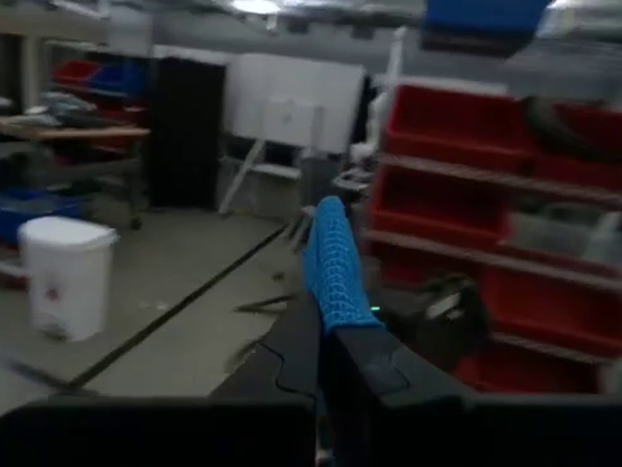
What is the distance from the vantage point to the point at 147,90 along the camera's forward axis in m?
4.73

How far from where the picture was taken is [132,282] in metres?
3.13

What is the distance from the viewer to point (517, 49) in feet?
5.76

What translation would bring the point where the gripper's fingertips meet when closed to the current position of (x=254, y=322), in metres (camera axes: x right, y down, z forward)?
(-0.395, 0.594, 2.764)

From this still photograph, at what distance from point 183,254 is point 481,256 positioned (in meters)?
2.75

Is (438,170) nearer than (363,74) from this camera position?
Yes

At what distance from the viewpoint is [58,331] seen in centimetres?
227.8

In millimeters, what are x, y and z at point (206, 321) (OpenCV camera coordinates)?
(-708, 591, 2782)

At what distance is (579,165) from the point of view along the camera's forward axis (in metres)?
1.64

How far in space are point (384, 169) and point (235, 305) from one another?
5.391ft

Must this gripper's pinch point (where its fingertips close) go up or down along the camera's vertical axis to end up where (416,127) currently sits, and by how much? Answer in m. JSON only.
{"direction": "up", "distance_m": 0.491}

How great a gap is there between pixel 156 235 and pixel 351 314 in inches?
173.16

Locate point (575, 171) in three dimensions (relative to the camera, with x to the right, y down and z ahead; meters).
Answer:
(0.995, -0.232, 1.652)

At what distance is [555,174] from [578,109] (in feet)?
1.18

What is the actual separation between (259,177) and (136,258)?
2.34 metres

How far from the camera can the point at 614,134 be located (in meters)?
1.78

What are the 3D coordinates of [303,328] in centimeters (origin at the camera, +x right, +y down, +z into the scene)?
(-0.2, 1.8, 8.0)

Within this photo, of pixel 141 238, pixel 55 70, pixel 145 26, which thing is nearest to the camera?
pixel 141 238

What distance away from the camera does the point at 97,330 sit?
7.925 ft

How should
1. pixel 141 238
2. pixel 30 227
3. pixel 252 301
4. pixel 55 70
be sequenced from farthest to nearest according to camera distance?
pixel 55 70 > pixel 141 238 > pixel 252 301 > pixel 30 227

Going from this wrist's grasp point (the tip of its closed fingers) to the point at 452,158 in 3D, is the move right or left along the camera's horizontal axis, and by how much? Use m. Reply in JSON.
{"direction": "right", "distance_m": 0.586}

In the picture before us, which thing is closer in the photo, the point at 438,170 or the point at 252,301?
the point at 438,170

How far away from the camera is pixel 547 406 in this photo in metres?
0.04

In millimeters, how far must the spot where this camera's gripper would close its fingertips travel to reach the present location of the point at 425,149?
1799

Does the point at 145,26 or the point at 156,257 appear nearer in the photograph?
the point at 156,257

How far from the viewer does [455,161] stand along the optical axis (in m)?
1.81

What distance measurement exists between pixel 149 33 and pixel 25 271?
4023 mm
